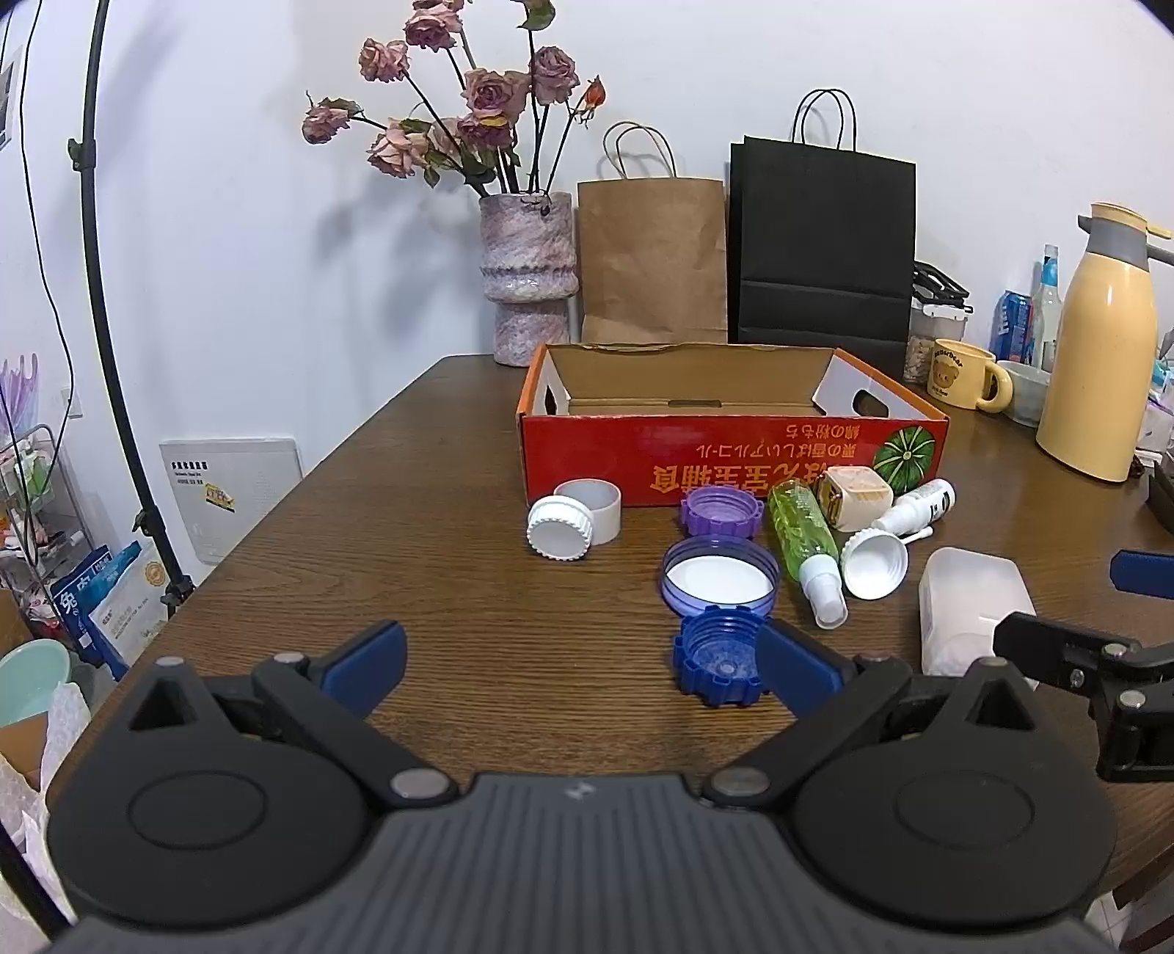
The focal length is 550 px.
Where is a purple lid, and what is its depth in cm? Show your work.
Position in the image: (727, 511)
Edge pixels: (680, 509), (762, 512)
Size in the image = √((762 - 680)² + (512 - 509)²) = 82 px
True size ≈ 5.4 cm
Depth = focal length × true size / size in the image = 550 × 5.4 / 82 = 36.2 cm
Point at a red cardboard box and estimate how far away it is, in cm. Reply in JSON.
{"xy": [662, 422], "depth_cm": 36.1}
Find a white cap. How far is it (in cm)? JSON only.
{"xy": [817, 574], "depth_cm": 27.7}
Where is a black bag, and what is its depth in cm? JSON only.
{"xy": [821, 223], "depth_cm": 62.3}
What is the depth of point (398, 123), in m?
0.525
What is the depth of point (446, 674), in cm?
25.4
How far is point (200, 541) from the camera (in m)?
1.119
